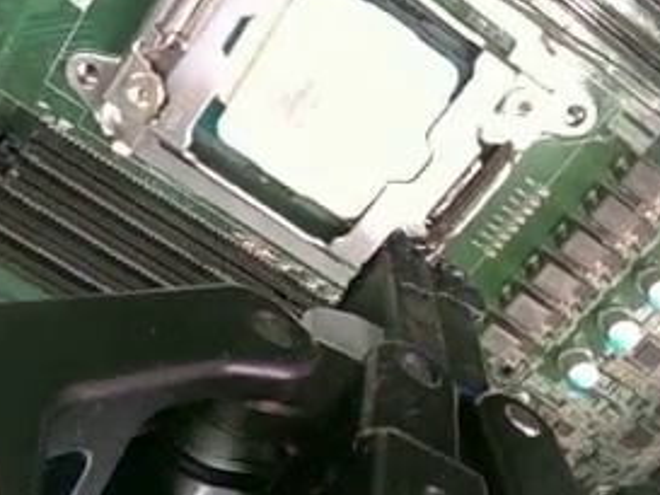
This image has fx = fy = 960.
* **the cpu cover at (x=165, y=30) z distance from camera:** 208 mm
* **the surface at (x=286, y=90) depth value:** 211 mm
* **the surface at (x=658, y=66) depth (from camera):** 213 mm
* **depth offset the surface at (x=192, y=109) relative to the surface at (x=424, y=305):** 71 mm
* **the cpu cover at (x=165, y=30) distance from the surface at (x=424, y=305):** 97 mm
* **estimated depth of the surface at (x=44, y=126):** 223 mm
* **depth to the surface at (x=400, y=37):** 206 mm
